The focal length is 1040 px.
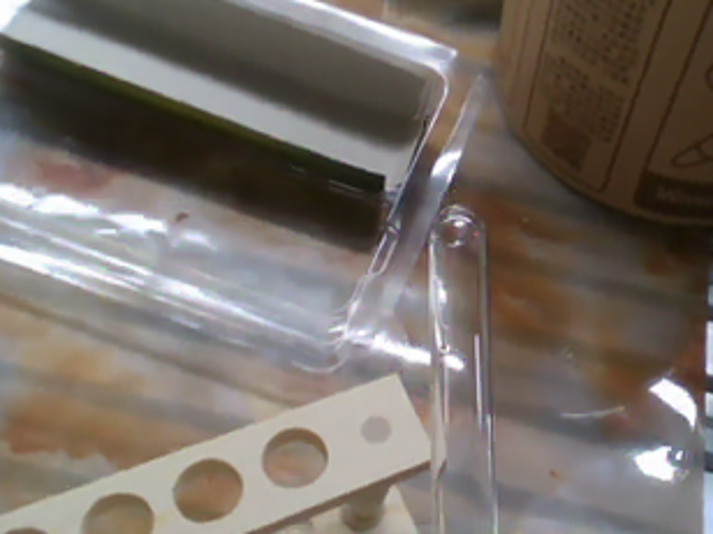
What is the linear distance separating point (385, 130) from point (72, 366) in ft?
0.62

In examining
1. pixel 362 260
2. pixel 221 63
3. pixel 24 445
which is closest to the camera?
pixel 24 445

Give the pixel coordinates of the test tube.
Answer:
(459,359)

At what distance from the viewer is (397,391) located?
368mm

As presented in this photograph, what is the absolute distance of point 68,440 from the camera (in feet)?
1.46

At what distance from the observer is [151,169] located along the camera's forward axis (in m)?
0.52

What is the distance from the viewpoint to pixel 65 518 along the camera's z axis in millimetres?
340

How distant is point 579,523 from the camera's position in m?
0.43

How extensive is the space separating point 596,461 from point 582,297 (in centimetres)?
8.5

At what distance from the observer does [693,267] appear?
511mm

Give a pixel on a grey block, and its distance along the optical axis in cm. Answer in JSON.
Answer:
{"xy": [211, 65], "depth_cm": 55.3}

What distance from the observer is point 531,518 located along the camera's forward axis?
0.43 m

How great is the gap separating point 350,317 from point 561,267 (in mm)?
108

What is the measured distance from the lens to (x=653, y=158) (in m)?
0.48

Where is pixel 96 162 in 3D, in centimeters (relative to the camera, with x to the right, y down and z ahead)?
(-12.4, -5.0, 52.2)

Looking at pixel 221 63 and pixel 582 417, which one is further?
pixel 221 63

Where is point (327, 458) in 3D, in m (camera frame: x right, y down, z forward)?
(-0.009, 0.064, 0.355)

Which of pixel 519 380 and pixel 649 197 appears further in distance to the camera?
pixel 649 197

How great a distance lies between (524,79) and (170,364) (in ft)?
0.72
